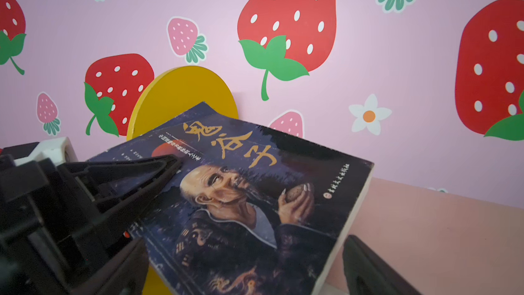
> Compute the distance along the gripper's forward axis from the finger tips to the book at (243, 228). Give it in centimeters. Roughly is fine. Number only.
3
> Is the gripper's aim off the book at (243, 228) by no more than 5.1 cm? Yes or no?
yes
